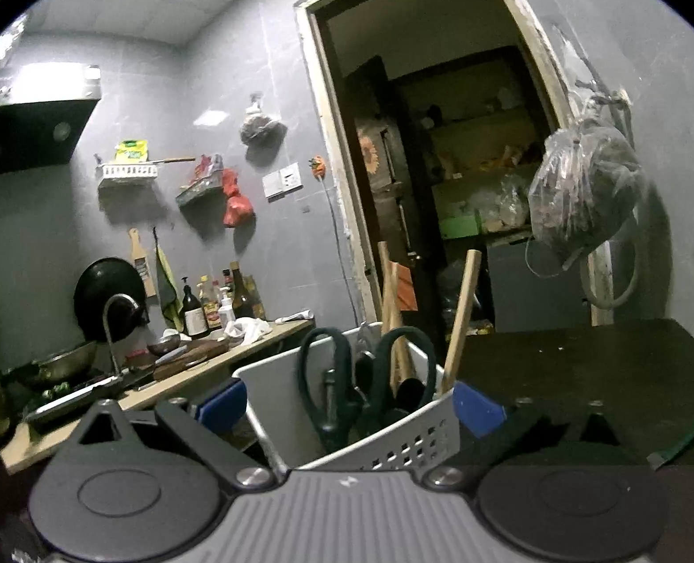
<question>Need depth of the surface at 186,201 from the camera.
[A] 133.1 cm [B] 74.5 cm</question>
<answer>A</answer>
<question>What is the distance between the surface at 175,435 and the surface at 356,541, measured point to point?
[A] 3.7 cm [B] 2.6 cm [C] 5.2 cm [D] 7.4 cm</question>
<answer>C</answer>
<question>So how far away from us is the surface at 410,291 in this picture?
[A] 185.4 cm [B] 107.9 cm [C] 62.8 cm</question>
<answer>A</answer>
<question>Tell me how far into the scene the surface at 296,27 sits, measured from the camera.
[A] 439.1 cm [B] 269.0 cm [C] 100.9 cm [D] 164.8 cm</question>
<answer>C</answer>
<question>How far apart, point to point, are the surface at 186,201 and the surface at 410,291?
[A] 235.0 cm [B] 127.8 cm</question>
<answer>B</answer>
<question>What's the range from the camera to the surface at 368,256?
[A] 70.5 cm [B] 110.4 cm</question>
<answer>B</answer>
<question>i need the depth for the surface at 175,435
[A] 13.9 cm [B] 1.4 cm [C] 6.5 cm [D] 3.0 cm</question>
<answer>C</answer>
